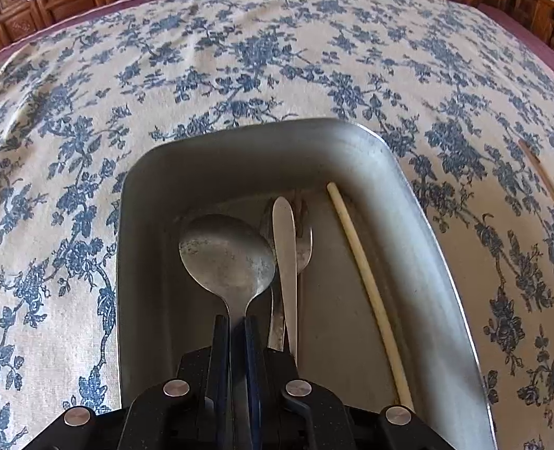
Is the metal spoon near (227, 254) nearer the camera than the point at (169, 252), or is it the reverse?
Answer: The metal spoon near (227, 254).
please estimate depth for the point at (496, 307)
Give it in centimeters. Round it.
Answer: About 15 cm.
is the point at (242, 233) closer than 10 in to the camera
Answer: Yes.
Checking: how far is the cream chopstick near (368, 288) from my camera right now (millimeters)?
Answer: About 156 mm.
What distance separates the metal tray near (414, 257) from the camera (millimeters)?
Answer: About 128 mm.
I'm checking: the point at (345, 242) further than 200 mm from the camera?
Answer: No.
